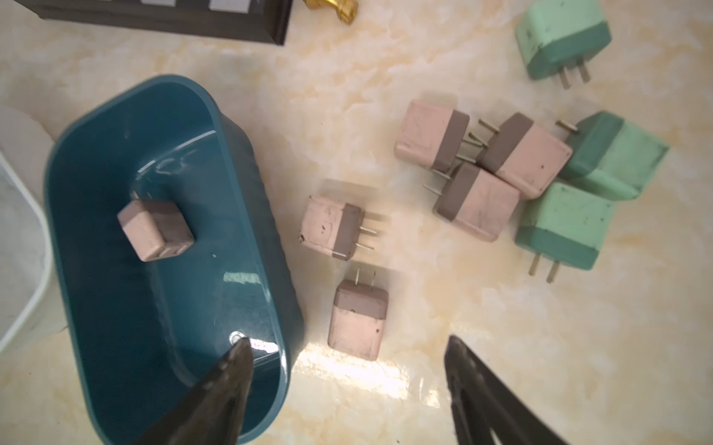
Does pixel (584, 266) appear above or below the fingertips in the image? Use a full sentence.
In the image, pixel (584, 266) is above the fingertips.

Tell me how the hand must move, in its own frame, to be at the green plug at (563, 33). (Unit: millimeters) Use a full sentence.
Using the gripper's own axes, the move from the fingertips to the green plug at (563, 33) is 148 mm right, 118 mm up and 149 mm forward.

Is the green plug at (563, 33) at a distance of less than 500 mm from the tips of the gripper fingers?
Yes.

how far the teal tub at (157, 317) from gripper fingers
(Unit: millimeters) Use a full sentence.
The teal tub sits 244 mm from the gripper's fingertips.

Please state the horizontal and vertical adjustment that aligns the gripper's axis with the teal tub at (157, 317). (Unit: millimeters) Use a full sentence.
The alignment correction needed for the teal tub at (157, 317) in the gripper's frame is 190 mm left and 102 mm down.

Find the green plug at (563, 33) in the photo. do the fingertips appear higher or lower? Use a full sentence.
The fingertips are lower in the photo.

